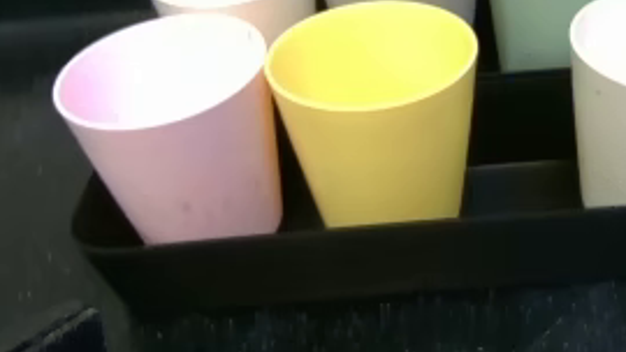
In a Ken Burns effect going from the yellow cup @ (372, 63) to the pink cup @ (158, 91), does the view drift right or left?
Left.
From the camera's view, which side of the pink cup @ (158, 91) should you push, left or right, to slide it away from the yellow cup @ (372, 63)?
Right.
